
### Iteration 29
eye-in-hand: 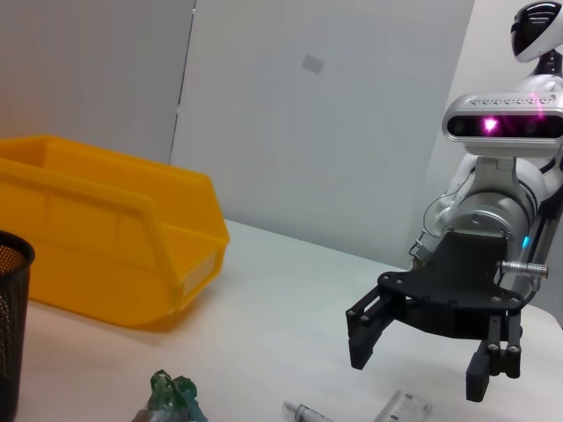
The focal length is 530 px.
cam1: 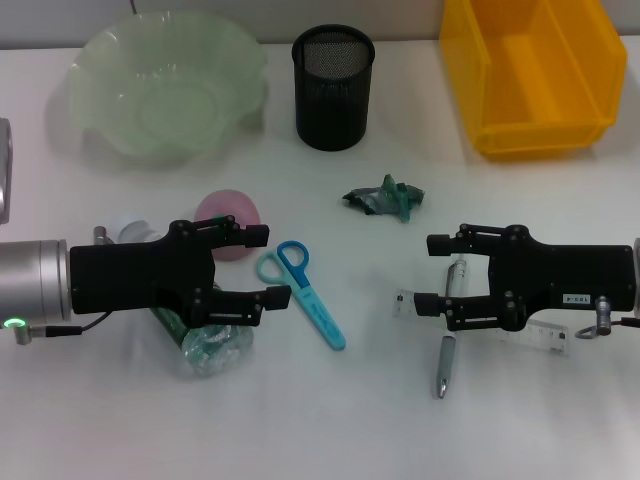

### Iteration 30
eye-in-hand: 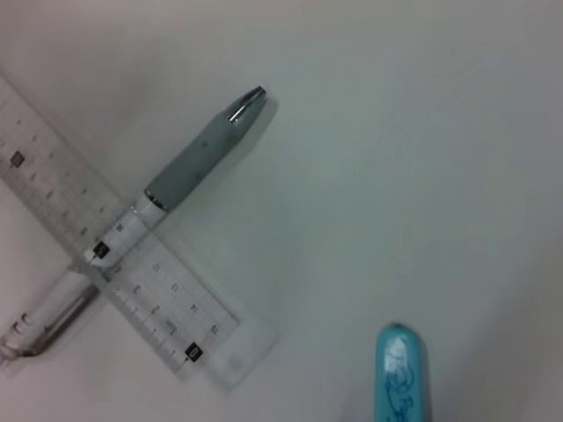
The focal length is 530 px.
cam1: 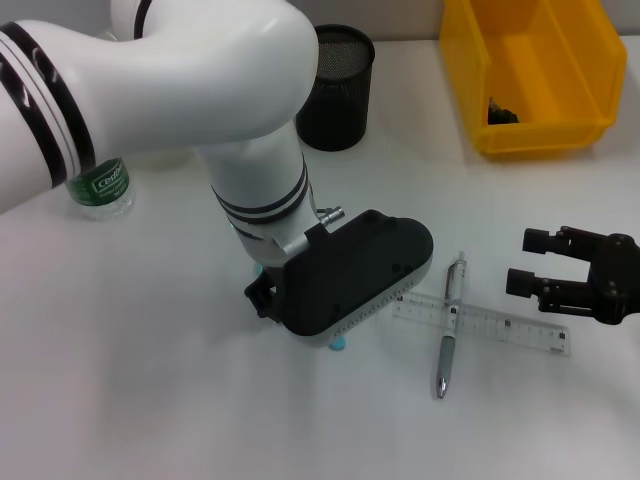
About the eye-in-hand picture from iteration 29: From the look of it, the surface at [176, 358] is 16.6 in from the camera.
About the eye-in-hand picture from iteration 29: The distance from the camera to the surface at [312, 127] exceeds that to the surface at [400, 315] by 17.5 in.
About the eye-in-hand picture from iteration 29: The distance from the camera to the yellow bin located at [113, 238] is 16.6 in.
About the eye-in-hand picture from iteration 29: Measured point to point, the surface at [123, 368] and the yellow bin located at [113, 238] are 3.9 in apart.
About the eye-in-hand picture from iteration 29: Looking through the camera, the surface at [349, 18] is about 30.4 in away.
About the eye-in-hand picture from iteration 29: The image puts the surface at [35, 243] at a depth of 17.4 in.
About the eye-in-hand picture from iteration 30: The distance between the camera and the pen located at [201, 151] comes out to 7.7 in.
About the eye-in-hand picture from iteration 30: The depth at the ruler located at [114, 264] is 8.0 in.
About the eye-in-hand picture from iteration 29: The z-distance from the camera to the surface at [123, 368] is 15.5 in.
